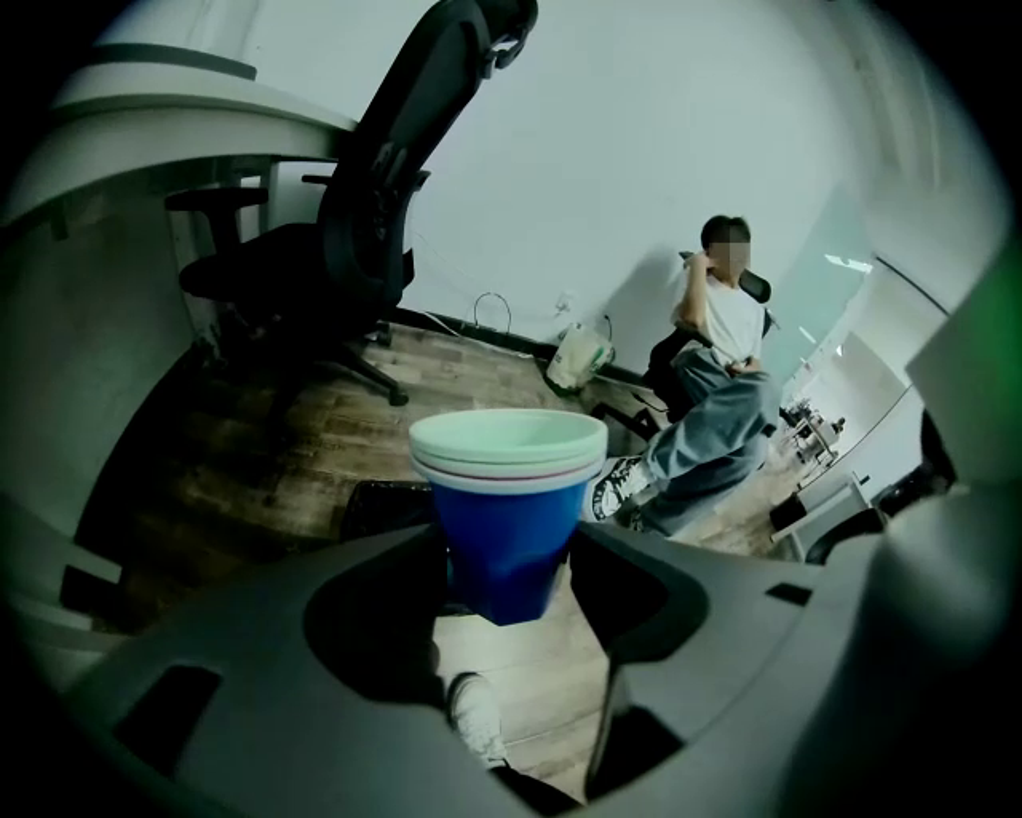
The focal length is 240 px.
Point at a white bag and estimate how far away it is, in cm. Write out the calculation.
Pixel: (583, 350)
Endpoints: (566, 389), (595, 332)
Apparent size = sqrt((595 - 566)**2 + (389 - 332)**2) = 64 px
True size ~ 30.9 cm
Depth = focal length * true size / apparent size = 240 * 30.9 / 64 = 115.9 cm
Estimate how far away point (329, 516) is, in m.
0.498
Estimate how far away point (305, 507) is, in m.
0.484
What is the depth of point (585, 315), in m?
1.249
